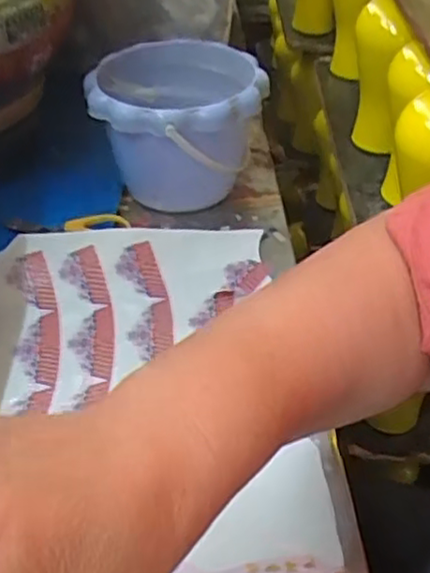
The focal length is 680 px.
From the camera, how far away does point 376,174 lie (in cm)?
84.9

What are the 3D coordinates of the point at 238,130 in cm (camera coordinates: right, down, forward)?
(2.0, -13.2, 59.6)

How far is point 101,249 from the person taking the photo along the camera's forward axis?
22.84 inches

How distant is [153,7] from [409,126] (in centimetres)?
35.4

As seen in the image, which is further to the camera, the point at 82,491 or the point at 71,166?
the point at 71,166

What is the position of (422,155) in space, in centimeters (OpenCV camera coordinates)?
(17.9, -11.2, 60.4)

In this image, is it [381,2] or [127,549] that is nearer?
[127,549]

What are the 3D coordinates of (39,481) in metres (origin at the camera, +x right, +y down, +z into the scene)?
(-0.047, 0.053, 0.179)

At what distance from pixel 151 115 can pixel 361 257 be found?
28.6 centimetres

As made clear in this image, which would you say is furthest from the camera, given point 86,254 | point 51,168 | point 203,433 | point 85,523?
point 51,168

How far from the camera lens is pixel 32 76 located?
0.604m

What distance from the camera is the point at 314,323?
291 millimetres

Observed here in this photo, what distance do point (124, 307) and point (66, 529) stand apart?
380 millimetres

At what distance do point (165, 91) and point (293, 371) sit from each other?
0.469m

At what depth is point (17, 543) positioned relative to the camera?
163 millimetres

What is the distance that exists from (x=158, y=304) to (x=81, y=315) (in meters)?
0.063

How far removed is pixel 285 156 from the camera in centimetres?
141.9

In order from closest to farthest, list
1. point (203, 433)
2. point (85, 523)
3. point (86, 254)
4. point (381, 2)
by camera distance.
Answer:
point (85, 523), point (203, 433), point (86, 254), point (381, 2)

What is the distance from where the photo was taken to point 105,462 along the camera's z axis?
7.91 inches

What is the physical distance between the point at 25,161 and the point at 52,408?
27.8cm

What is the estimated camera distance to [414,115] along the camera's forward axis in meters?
0.613

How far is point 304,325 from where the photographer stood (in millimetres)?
288

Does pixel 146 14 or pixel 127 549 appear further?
pixel 146 14
